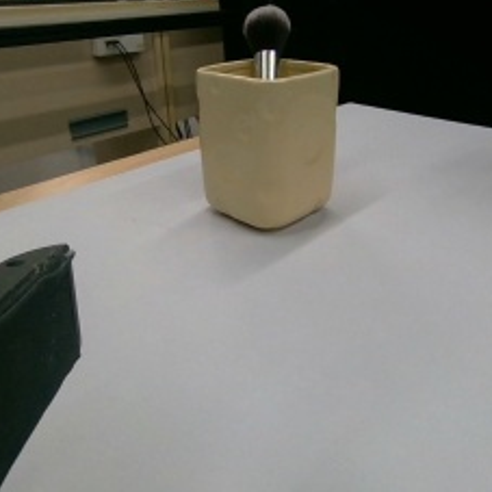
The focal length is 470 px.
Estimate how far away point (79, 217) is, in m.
0.381
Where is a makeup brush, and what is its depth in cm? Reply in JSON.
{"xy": [265, 31], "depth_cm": 35.5}
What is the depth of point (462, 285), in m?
0.283
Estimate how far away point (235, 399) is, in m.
0.207
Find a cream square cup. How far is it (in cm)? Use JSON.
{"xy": [269, 118], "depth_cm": 30.1}
